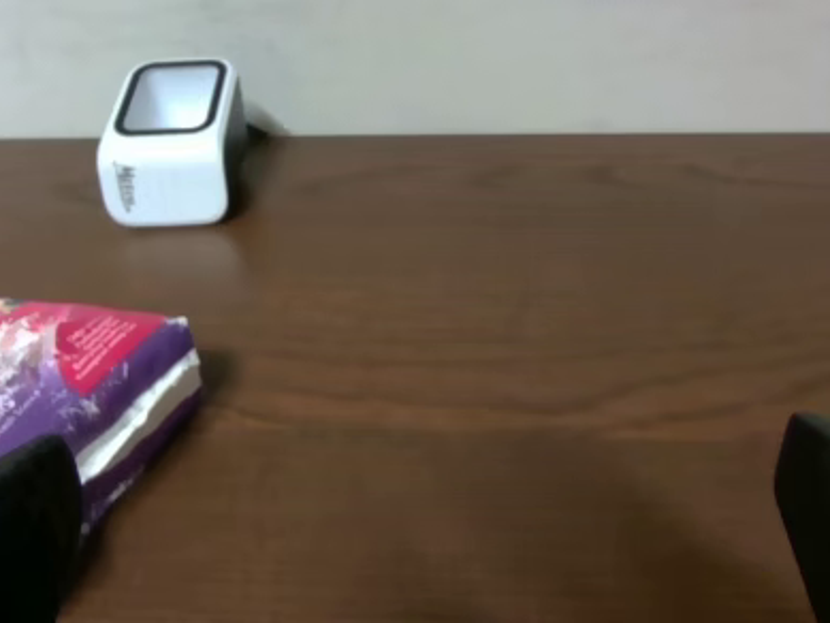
Estimate how much forward motion is left before the fingertips draw level with the pink-and-purple packet. (Unit: inches) Roughly is fine. Answer: Something like 6 inches.
Which way to the pink-and-purple packet from the tool tip, left or right? Answer: Left.
